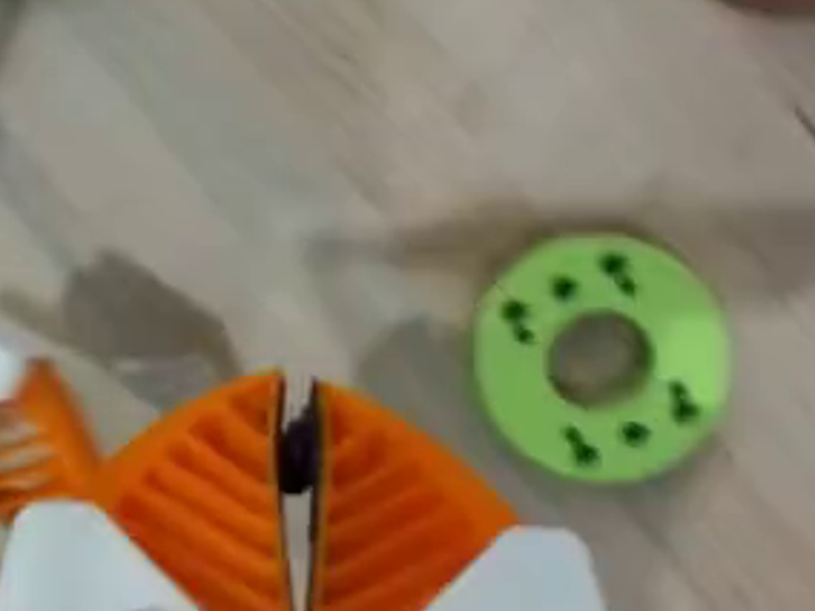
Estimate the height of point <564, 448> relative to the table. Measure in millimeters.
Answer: 19
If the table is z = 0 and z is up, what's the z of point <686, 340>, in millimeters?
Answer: 20
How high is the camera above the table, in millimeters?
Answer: 407
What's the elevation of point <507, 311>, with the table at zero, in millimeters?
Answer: 16
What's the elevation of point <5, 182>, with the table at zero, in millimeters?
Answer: 0
